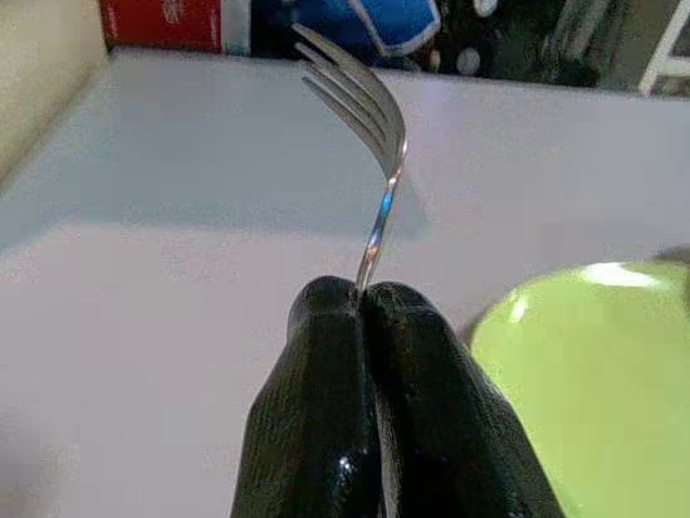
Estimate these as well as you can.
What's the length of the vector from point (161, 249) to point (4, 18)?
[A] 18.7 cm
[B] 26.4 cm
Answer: B
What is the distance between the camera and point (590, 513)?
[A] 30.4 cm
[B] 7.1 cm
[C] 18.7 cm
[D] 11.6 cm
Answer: C
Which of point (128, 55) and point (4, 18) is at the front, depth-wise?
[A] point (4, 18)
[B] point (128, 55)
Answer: A
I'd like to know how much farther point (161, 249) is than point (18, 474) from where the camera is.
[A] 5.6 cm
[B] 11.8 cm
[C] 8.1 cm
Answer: B
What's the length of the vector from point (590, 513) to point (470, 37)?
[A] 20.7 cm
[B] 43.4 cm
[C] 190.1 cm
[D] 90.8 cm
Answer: D
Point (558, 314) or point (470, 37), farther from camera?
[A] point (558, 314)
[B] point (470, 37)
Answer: B
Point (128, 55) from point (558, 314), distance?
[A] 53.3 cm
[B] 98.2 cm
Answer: A
